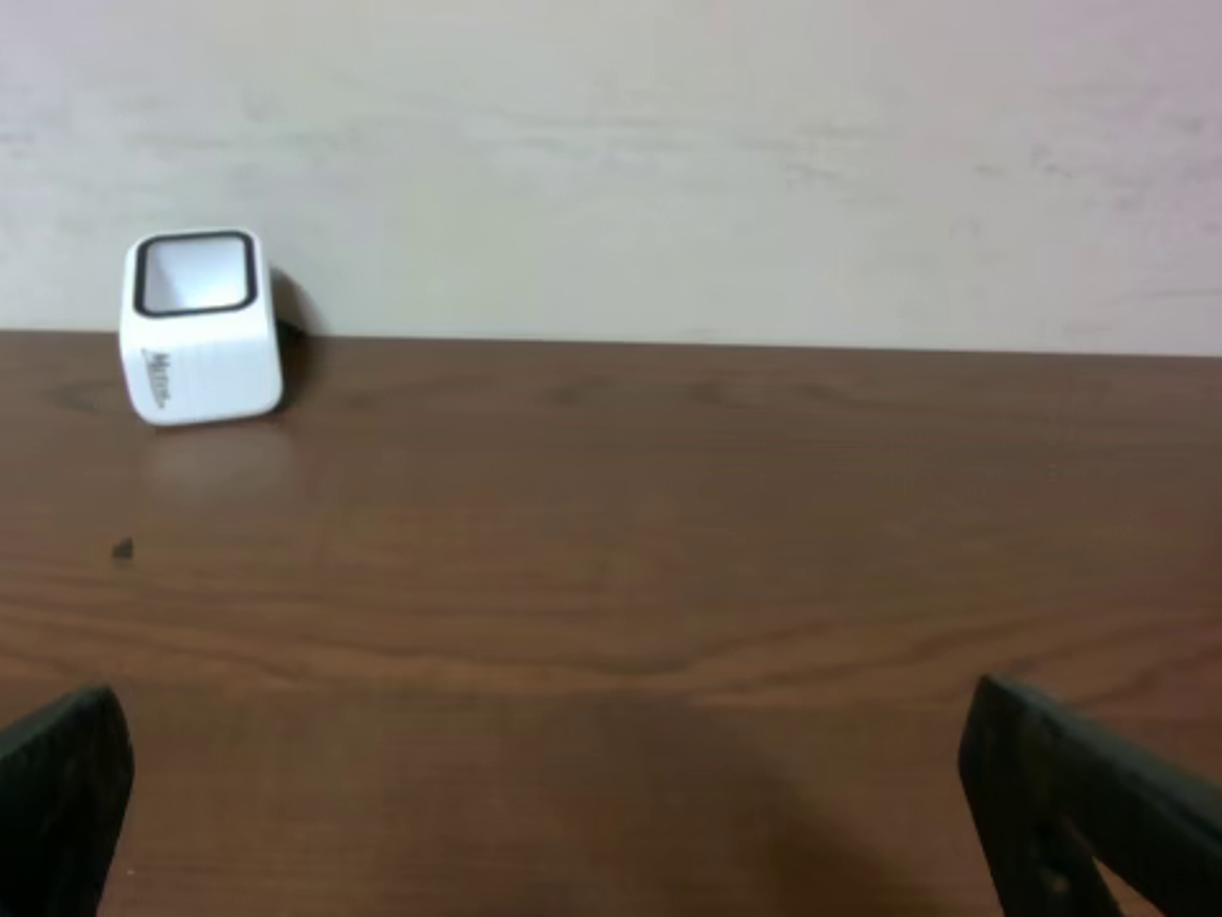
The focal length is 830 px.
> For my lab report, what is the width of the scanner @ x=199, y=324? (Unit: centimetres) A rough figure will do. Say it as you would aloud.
Eight centimetres
